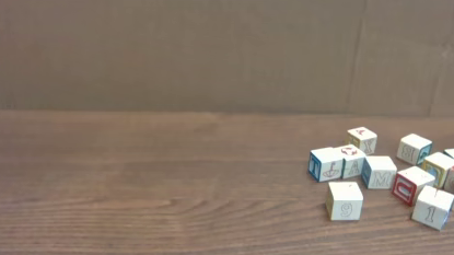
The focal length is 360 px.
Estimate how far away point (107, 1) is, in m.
0.527
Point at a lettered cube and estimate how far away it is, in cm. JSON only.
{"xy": [412, 177], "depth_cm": 39.0}
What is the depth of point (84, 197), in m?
0.399
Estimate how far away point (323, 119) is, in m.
0.596
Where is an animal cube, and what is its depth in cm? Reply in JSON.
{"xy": [345, 197], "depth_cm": 36.0}
